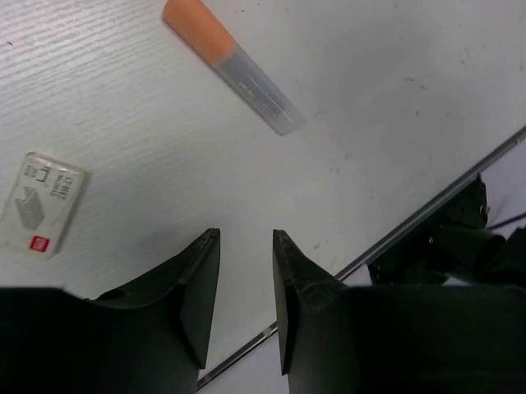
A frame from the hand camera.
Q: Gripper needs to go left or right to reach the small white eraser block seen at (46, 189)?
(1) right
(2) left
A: (2)
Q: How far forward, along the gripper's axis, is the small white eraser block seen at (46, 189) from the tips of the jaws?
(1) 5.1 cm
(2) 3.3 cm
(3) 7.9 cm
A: (2)
